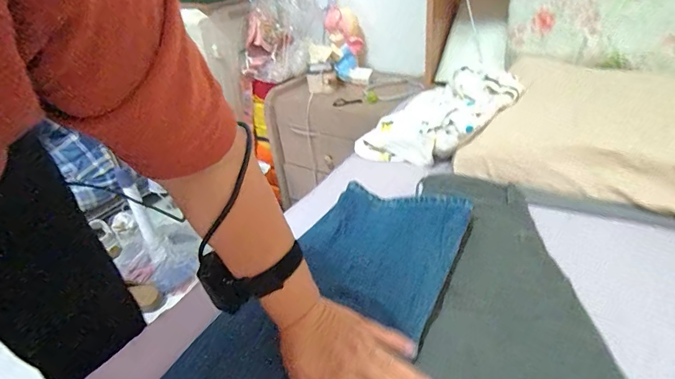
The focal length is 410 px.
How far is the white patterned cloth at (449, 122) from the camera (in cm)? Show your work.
Endpoints: (375, 161), (509, 72)
Actual size ≈ 32.7 cm
Apparent size = √((509 − 375)² + (161 − 72)²) = 161 px
Depth = focal length × actual size / apparent size = 410 × 32.7 / 161 = 83.3 cm
